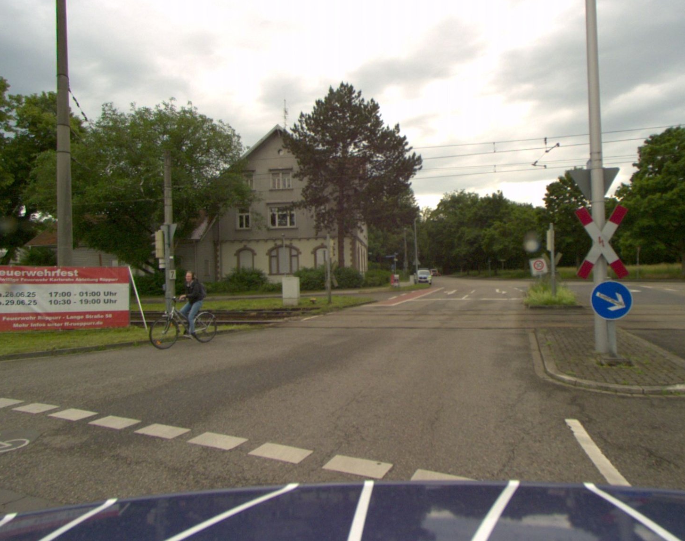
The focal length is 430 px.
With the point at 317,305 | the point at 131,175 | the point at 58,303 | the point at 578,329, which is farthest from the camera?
the point at 131,175

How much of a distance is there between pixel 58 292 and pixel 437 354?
34.6ft

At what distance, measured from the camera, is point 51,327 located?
12.3m

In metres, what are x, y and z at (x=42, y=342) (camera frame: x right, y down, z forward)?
(-7.97, 1.92, 12.08)

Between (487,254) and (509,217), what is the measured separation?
21.6 ft

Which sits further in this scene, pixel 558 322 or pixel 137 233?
pixel 137 233

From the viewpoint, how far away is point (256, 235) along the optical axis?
40224mm

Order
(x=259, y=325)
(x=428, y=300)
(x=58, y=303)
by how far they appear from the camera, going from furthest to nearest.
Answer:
1. (x=428, y=300)
2. (x=259, y=325)
3. (x=58, y=303)

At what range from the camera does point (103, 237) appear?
111ft

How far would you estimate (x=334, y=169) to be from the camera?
38.6m

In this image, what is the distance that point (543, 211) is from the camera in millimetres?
46569

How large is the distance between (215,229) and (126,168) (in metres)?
11.4

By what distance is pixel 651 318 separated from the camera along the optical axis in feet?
42.7

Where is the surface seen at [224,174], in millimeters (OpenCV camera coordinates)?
(-8925, -7397, 33630)

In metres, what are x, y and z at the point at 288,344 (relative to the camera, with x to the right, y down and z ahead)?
(-1.25, 1.80, 10.50)

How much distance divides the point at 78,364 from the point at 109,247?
27921 mm

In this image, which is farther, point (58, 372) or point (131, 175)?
point (131, 175)

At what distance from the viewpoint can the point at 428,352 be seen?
8641 mm

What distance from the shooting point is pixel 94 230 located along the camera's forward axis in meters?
33.8

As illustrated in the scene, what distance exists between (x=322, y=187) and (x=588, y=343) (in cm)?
3293

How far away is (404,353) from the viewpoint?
28.0ft

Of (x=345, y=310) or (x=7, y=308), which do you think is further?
(x=345, y=310)

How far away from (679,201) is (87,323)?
40387 mm
